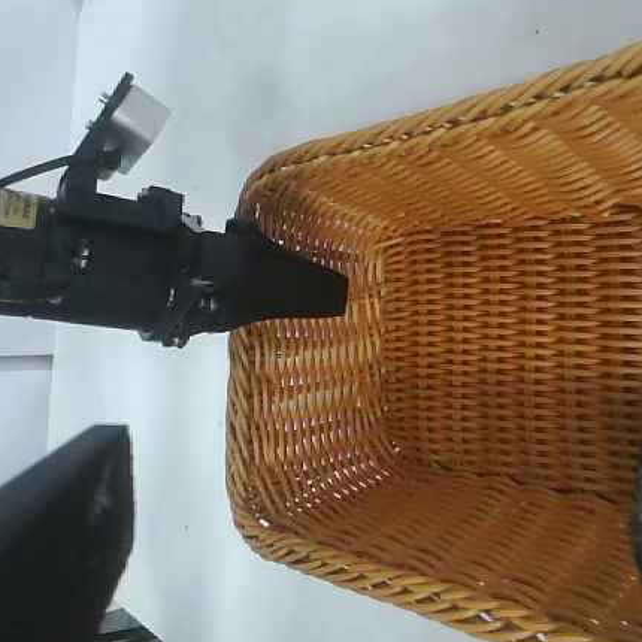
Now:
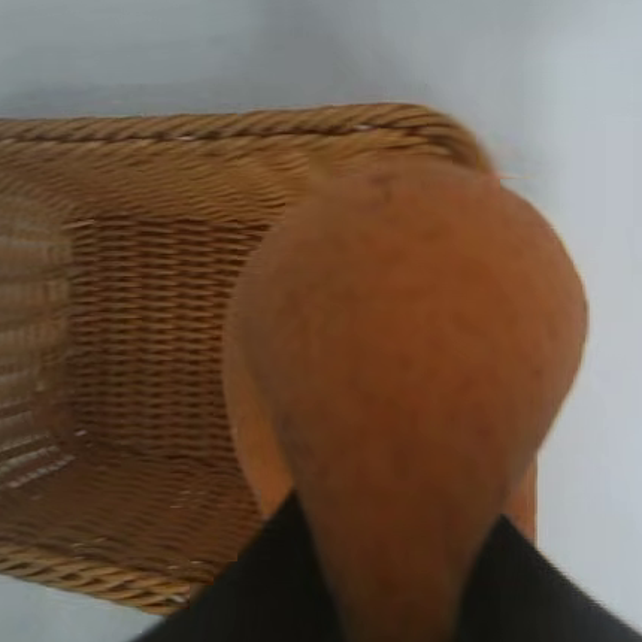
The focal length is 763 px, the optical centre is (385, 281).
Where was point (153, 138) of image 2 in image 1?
[446, 126]
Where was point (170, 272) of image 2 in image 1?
[474, 279]
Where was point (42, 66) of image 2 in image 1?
[356, 105]
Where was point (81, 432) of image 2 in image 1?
[396, 448]
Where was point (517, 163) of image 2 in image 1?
out of view
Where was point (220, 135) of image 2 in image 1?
[512, 107]
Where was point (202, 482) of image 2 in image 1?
[516, 502]
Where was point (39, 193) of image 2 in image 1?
[353, 214]
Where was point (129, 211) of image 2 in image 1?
[432, 224]
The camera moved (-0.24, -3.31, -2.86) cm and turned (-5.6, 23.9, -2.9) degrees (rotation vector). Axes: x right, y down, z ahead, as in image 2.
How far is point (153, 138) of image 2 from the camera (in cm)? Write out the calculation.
In image 1: (446, 126)
Lens distortion: small
Corrected for the turn = (446, 126) rotated by (5.6, -23.9, 2.9) degrees = (125, 30)
Shift in y = 30 - 138 = -108 px
Pixels from centre = 30 - 281 = -251 px
Depth = (focal length * move down - pixels from centre * move ahead) / shift = (763 * (-3.31) - (-251) * (-2.86)) / (-108) = (-2525.53 - 717.86) / (-108) = -3243.39 / (-108) = 30.0 cm
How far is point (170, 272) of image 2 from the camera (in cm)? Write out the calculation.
In image 1: (474, 279)
Lens distortion: small
Corrected for the turn = (474, 279) rotated by (5.6, -23.9, 2.9) degrees = (150, 198)
Shift in y = 198 - 272 = -74 px
Pixels from centre = 198 - 281 = -83 px
Depth = (focal length * move down - pixels from centre * move ahead) / shift = (763 * (-3.31) - (-83) * (-2.86)) / (-74) = (-2525.53 - 237.38) / (-74) = -2762.91 / (-74) = 37.3 cm
